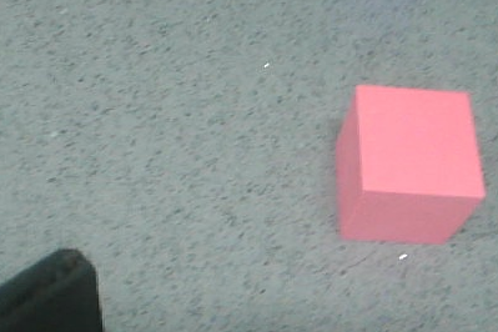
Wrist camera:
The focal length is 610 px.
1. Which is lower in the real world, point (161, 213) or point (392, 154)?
Point (161, 213)
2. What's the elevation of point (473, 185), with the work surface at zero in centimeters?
6.0 cm
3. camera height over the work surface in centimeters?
30.5 cm
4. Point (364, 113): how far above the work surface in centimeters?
6.0 cm
